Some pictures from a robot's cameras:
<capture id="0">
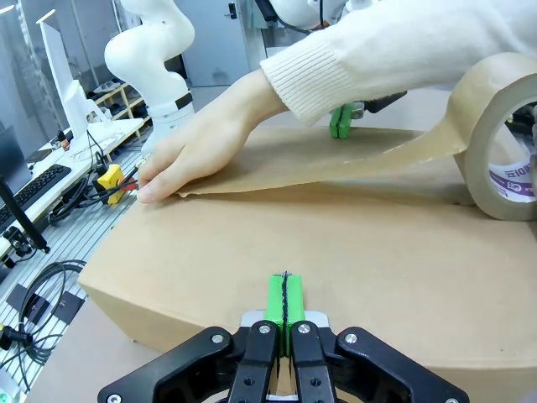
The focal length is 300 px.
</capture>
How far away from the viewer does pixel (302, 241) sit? 19.0 cm
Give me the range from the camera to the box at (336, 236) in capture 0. 18.8 cm
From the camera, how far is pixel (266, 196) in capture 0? 24.2 cm
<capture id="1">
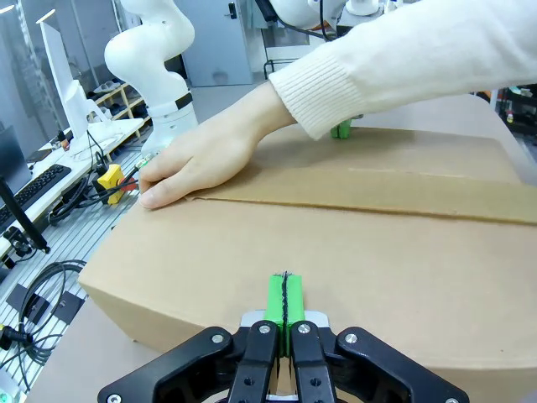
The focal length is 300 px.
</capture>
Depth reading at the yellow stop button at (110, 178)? 69.3 cm
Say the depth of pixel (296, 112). 22.5 cm
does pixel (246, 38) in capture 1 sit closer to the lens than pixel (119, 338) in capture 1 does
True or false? false
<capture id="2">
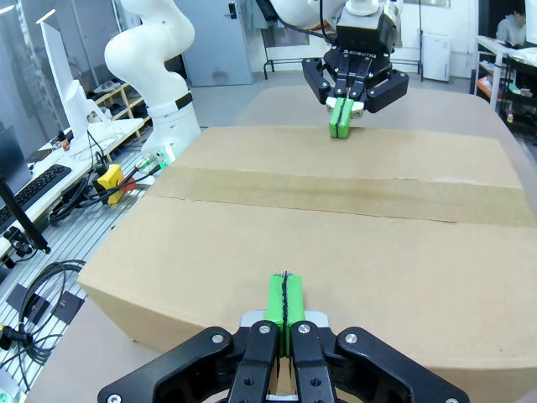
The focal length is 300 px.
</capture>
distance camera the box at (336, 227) 18.9 cm
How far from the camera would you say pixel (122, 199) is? 73.9 cm
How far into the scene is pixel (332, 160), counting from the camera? 24.9 cm
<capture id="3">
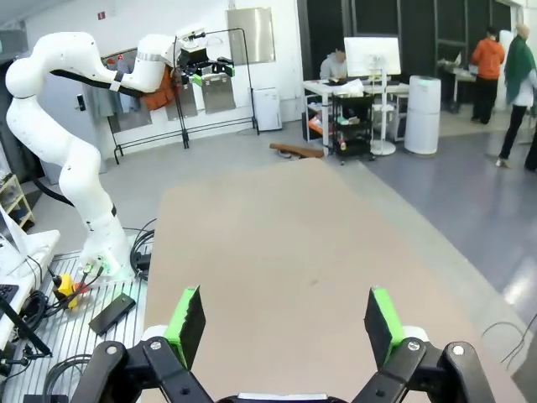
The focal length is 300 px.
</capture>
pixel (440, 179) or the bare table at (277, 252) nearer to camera the bare table at (277, 252)
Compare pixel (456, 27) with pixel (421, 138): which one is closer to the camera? pixel (421, 138)
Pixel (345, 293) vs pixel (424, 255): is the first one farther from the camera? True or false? false
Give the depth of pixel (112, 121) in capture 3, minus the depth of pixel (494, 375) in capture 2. 350.2 cm
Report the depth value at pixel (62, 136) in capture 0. 99.4 cm
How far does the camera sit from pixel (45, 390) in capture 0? 21.7 cm
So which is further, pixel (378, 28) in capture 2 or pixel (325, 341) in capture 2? pixel (378, 28) in capture 2
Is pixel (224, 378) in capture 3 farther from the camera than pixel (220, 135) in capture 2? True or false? true
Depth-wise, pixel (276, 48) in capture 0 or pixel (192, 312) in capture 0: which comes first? pixel (192, 312) in capture 0
